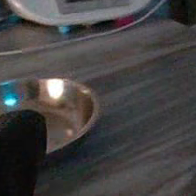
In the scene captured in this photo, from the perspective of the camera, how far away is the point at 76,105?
320mm

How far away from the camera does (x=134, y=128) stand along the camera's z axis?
32.2 cm

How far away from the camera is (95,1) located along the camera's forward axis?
57.4 centimetres

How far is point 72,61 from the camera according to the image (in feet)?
1.550

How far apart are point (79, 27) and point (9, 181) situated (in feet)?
1.748

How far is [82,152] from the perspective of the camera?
29.6 centimetres

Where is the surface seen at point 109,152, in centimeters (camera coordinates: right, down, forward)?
(1.0, 4.6, 29.4)

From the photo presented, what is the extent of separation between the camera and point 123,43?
0.522m

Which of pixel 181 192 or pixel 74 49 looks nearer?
pixel 181 192

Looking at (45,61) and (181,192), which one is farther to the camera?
(45,61)

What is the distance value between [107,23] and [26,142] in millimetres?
527

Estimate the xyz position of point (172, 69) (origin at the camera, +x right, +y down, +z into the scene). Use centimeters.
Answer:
(9.4, -3.5, 43.2)

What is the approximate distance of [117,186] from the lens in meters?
0.258

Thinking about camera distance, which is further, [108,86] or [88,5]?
[88,5]

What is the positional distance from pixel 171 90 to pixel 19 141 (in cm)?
31.4

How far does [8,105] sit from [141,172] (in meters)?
0.144

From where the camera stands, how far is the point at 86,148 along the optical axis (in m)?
0.301
